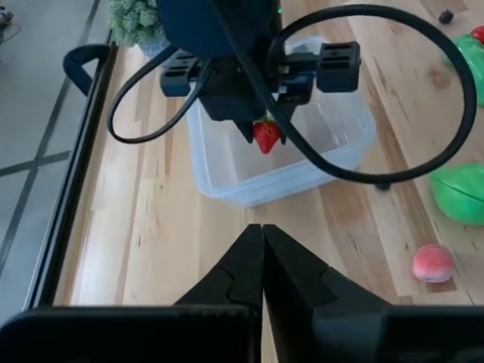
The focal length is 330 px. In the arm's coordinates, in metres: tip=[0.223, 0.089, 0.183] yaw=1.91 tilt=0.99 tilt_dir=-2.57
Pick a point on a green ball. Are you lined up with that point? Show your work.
Green ball: pixel (471, 190)
Where the gripper would land if it went straight down: (333, 336)
Gap right in the image: about 0.120 m
Gap up in the image: about 0.087 m
Image right, in the arm's axes = (cos(yaw), sin(yaw)) = (cos(1.91), sin(1.91)) = (-0.333, 0.943)
Image up, in the arm's axes = (-sin(yaw), cos(yaw)) = (-0.943, -0.333)
Move = gap right * image right + gap up * image up = 0.120 * (-0.333, 0.943) + 0.087 * (-0.943, -0.333) = (-0.122, 0.084) m
New position = tip + move = (0.223, 0.089) + (-0.122, 0.084) = (0.101, 0.173) m
Distance to move = sqrt((-0.122)^2 + 0.084^2) = 0.148 m
Lined up (within 0.02 m)? 0.148 >= 0.02, so no
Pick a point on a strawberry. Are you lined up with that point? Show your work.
Strawberry: pixel (265, 127)
Where the gripper would land if it went straight down: (333, 336)
Gap right in the image: about -0.026 m
Gap up in the image: about 0.169 m
Image right, in the arm's axes = (cos(yaw), sin(yaw)) = (cos(1.91), sin(1.91)) = (-0.333, 0.943)
Image up, in the arm's axes = (-sin(yaw), cos(yaw)) = (-0.943, -0.333)
Move = gap right * image right + gap up * image up = -0.026 * (-0.333, 0.943) + 0.169 * (-0.943, -0.333) = (-0.151, -0.081) m
New position = tip + move = (0.223, 0.089) + (-0.151, -0.081) = (0.072, 0.008) m
Distance to move = sqrt((-0.151)^2 + (-0.081)^2) = 0.171 m
Lined up (within 0.02 m)? 0.171 >= 0.02, so no
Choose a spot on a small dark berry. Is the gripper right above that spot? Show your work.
Small dark berry: pixel (447, 16)
Where the gripper would land if it went straight down: (333, 336)
Gap right in the image: about 0.190 m
Gap up in the image: about 0.336 m
Image right, in the arm's axes = (cos(yaw), sin(yaw)) = (cos(1.91), sin(1.91)) = (-0.333, 0.943)
Image up, in the arm's axes = (-sin(yaw), cos(yaw)) = (-0.943, -0.333)
Move = gap right * image right + gap up * image up = 0.190 * (-0.333, 0.943) + 0.336 * (-0.943, -0.333) = (-0.380, 0.067) m
New position = tip + move = (0.223, 0.089) + (-0.380, 0.067) = (-0.157, 0.156) m
Distance to move = sqrt((-0.380)^2 + 0.067^2) = 0.386 m
Lined up (within 0.02 m)? 0.386 >= 0.02, so no
